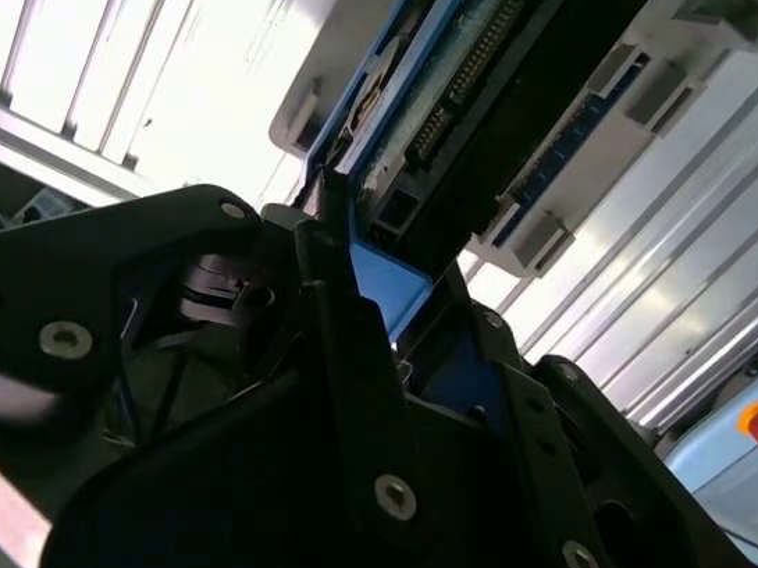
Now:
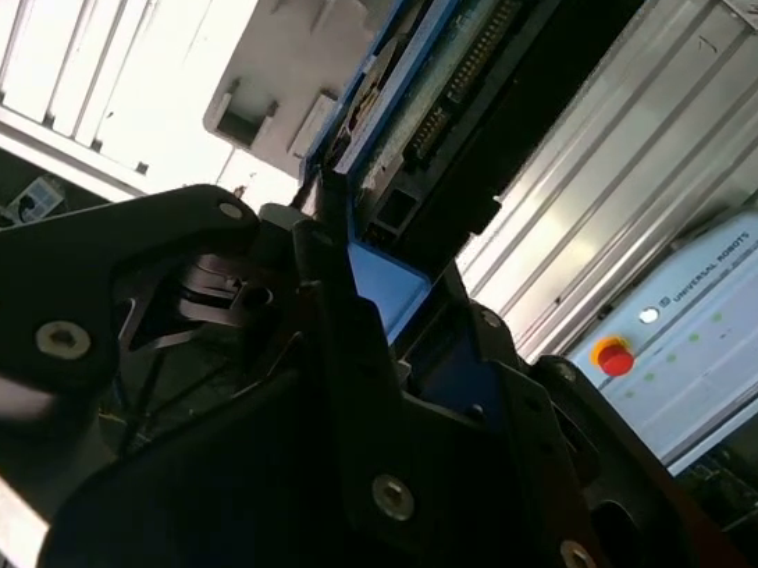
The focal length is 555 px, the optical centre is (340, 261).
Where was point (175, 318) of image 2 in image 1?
on the gripper
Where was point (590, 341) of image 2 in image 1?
[737, 403]
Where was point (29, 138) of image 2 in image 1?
[45, 154]
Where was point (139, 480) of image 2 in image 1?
on the gripper
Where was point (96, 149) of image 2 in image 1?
[130, 167]
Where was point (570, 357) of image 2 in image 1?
[709, 422]
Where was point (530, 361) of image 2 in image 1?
[647, 421]
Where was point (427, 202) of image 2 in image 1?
moved
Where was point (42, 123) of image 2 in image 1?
[60, 134]
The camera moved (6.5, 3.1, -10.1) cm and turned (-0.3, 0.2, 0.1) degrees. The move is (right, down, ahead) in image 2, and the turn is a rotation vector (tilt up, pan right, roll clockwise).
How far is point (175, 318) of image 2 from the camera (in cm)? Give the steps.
Match in image 1: it moves with the camera, so can't triangulate
Estimated depth ≈ 10.5 cm
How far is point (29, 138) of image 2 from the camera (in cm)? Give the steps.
Match in image 1: (45, 154)
Lens distortion: small
Without the rotation = (45, 154) rotated by (0.3, -0.2, -0.1) degrees = (42, 151)
Shift in x = 42 - 29 = 13 px
Pixels from centre = 42 - 340 = -298 px
Depth = (focal length · move right - pixels from centre · move ahead) / shift = (555 · 6.5 - (-298) · (-10.1)) / 13 = (3607.5 - 3009.8) / 13 = 597.7 / 13 = 46.0 cm
